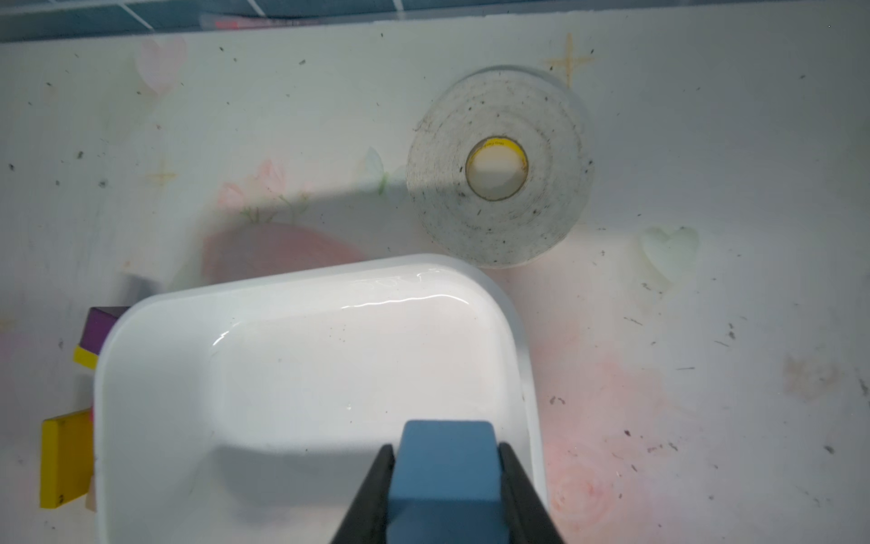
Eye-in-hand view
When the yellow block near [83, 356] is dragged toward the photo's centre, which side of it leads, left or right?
right

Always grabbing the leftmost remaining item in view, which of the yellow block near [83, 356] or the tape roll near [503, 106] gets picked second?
the tape roll

